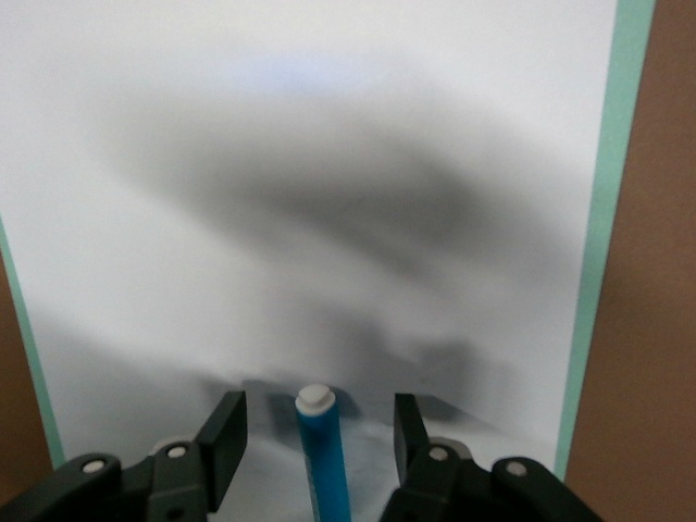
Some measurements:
1. If I'm looking through this camera, how far away is the blue marker at pixel <324, 457>? Report lengths in cm.
~15.4 centimetres
2. How far would I have to move to get from the blue marker at pixel <324, 457> to the spot at pixel <249, 65> in a straight line? Report lengths in cm.
~13.8 centimetres
3. How far away does the spot at pixel <452, 54> sit from the point where this was shot? Report lengths in cm.
~12.9 centimetres
4. Which one is deeper in the image, the spot at pixel <620, 133> or the spot at pixel <20, 400>?
the spot at pixel <20, 400>
5. Say the depth of the spot at pixel <249, 65>. Report lengths in cm.
~13.5 centimetres
6. What's the straight distance from the spot at pixel <452, 54> over to the spot at pixel <579, 20>? Report lengths in cm.
~3.8 centimetres
